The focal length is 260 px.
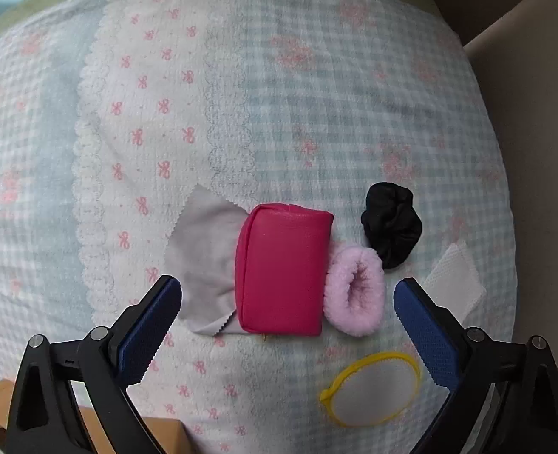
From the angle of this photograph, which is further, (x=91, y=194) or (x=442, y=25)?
(x=442, y=25)

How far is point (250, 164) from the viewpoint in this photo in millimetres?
220

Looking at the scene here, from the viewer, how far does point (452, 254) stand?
0.841 ft

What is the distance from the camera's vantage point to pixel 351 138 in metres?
0.24

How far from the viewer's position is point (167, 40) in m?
0.20

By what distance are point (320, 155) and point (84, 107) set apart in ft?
0.80

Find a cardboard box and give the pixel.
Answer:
[169, 436]

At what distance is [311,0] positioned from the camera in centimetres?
22.4

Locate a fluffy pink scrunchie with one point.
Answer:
(355, 296)

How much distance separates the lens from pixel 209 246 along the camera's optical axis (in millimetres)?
215

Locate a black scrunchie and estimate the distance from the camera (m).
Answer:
(393, 228), 0.200 m

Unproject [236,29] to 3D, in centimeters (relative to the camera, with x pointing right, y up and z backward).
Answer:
(-4.7, 20.3, -21.3)

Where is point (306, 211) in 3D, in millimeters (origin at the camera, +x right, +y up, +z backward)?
(21, 11, -194)

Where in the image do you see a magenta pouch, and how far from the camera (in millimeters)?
(282,269), 187 millimeters

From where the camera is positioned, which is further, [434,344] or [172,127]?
[172,127]

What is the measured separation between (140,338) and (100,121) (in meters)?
0.22

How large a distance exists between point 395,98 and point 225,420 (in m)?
0.39

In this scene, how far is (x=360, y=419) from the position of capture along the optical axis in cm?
22.6

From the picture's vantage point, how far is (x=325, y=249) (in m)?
0.19

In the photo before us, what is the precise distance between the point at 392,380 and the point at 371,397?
2.9 centimetres

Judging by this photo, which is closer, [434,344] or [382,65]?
[434,344]

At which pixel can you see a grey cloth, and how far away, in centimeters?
[204, 269], 21.3 centimeters
